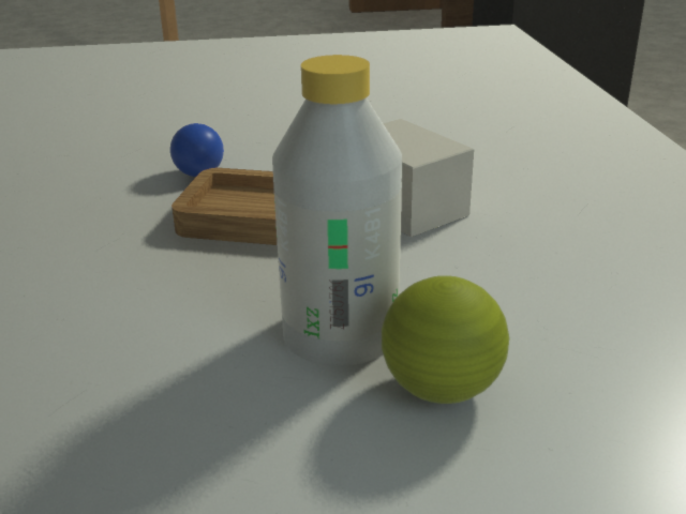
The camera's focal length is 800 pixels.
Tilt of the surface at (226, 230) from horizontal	90°
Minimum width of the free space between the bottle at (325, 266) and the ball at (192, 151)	183 mm
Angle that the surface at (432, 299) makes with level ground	22°
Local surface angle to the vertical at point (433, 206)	0°
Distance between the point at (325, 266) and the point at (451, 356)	72 mm
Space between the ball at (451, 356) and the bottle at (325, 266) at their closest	10 mm
